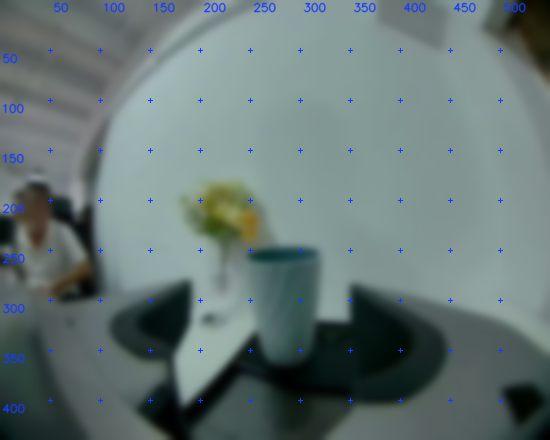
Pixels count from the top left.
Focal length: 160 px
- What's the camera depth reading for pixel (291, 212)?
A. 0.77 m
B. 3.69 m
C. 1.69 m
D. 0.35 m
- D.
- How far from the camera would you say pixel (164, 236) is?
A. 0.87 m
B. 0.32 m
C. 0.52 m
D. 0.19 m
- C.
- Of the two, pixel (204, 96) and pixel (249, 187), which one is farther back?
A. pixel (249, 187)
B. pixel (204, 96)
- B.
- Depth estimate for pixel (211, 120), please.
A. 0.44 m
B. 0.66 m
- A.
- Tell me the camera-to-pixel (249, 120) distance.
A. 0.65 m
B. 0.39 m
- B.
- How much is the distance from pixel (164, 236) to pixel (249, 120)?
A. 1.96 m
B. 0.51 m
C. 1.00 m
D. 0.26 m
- B.
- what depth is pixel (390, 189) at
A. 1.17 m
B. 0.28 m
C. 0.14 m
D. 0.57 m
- B.
